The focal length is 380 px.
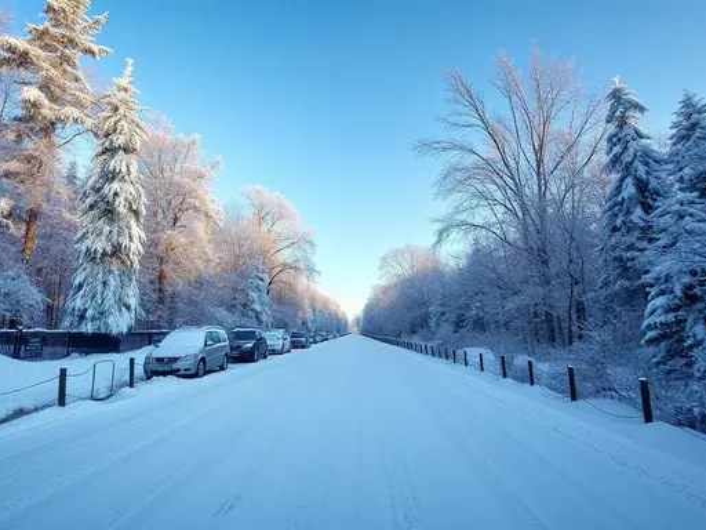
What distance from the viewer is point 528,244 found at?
71.1 ft

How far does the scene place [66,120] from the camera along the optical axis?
16.6m

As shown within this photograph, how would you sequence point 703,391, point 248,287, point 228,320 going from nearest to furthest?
point 703,391 < point 228,320 < point 248,287

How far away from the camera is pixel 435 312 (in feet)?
177

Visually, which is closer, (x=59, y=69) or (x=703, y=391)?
(x=703, y=391)

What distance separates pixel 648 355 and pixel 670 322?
1196 mm

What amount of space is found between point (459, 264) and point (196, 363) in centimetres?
3678

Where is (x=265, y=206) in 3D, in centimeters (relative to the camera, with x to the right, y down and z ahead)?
(-1085, -711, 4517)

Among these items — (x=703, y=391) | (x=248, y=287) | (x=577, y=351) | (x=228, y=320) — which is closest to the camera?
(x=703, y=391)

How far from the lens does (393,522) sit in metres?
3.38

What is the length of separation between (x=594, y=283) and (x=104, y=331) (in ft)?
81.1

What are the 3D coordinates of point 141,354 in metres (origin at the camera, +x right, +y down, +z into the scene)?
(-10.56, 4.43, 17.78)

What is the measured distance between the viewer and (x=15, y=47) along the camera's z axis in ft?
50.3

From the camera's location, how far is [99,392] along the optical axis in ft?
31.8

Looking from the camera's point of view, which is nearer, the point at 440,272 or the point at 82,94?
the point at 82,94

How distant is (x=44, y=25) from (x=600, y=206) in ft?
104

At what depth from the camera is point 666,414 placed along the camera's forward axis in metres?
7.72

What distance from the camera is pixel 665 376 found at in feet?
36.5

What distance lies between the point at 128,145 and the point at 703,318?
23.8m

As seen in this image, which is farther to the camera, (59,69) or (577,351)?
(59,69)

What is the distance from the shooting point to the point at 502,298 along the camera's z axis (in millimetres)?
26671

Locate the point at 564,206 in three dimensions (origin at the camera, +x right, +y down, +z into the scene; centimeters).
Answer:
(1205, -338, 2343)

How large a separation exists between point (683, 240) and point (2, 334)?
782 inches
